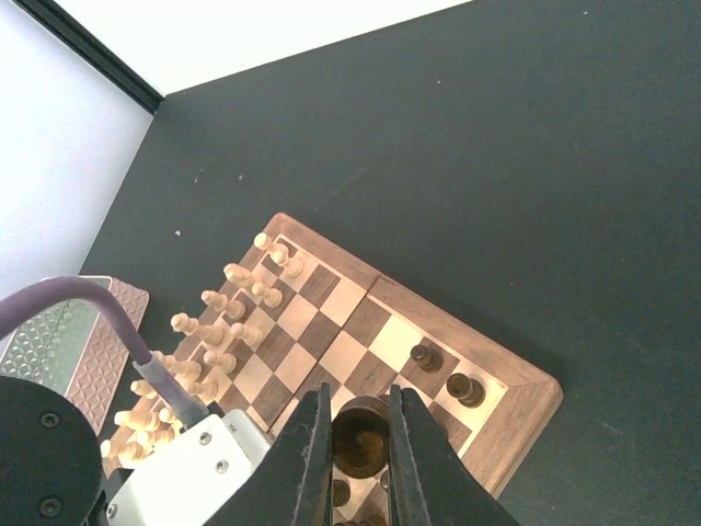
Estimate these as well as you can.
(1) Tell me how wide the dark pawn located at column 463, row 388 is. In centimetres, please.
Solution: Around 1.5cm across.
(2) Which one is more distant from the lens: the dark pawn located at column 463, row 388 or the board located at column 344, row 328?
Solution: That would be the board.
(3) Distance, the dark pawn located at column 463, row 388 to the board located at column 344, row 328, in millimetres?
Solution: My estimate is 111mm.
